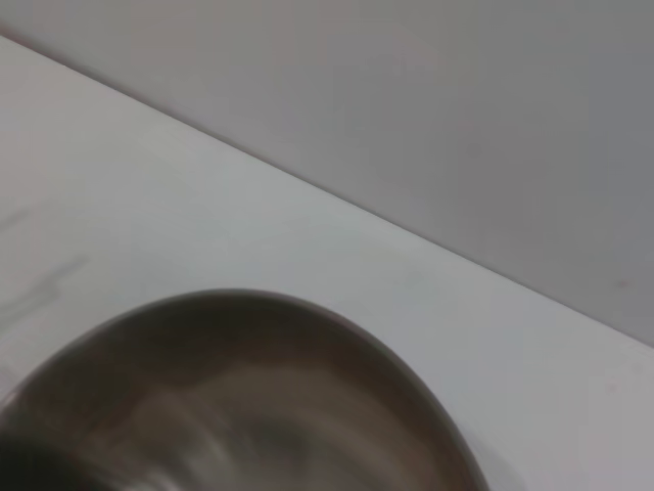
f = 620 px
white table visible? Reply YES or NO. YES
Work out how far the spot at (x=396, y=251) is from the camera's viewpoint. roughly 451 millimeters
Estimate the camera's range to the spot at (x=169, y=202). roughly 465 millimeters
